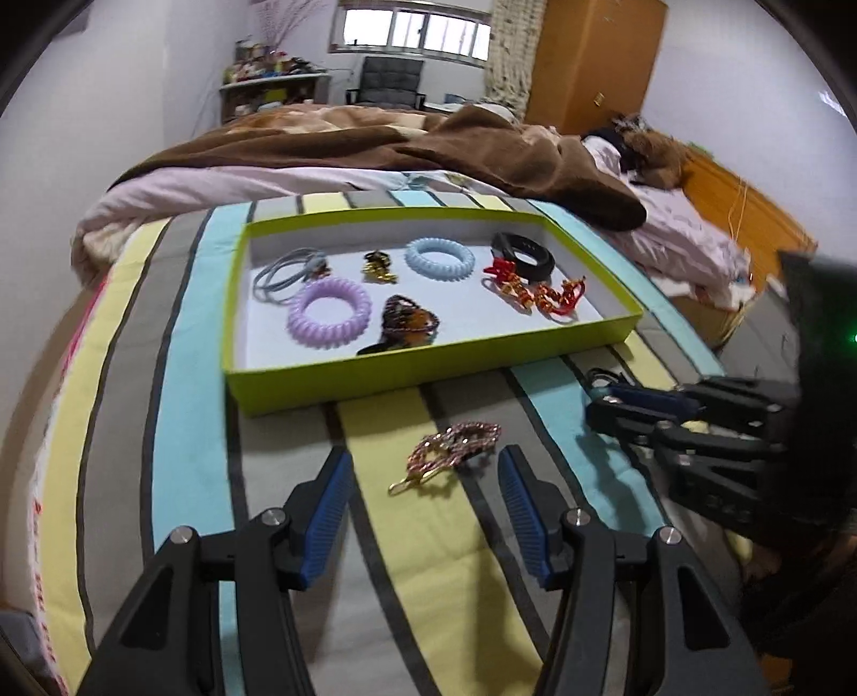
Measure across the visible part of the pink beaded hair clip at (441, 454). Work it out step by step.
Real size ≈ 1.9 cm
Edge pixels: (432, 434), (448, 470)
Size in the image = √((448 − 432)² + (470 − 434)²) = 39 px
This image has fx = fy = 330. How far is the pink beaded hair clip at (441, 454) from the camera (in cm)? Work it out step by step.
Distance from the camera = focal length × real size ÷ size in the image = 330 × 1.9 ÷ 39 = 16.1 cm
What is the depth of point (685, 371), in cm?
22.8
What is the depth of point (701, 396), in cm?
13.8
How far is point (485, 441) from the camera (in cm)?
15.4
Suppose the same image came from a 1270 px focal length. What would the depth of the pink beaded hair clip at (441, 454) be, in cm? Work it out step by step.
Distance from the camera = focal length × real size ÷ size in the image = 1270 × 1.9 ÷ 39 = 61.9 cm
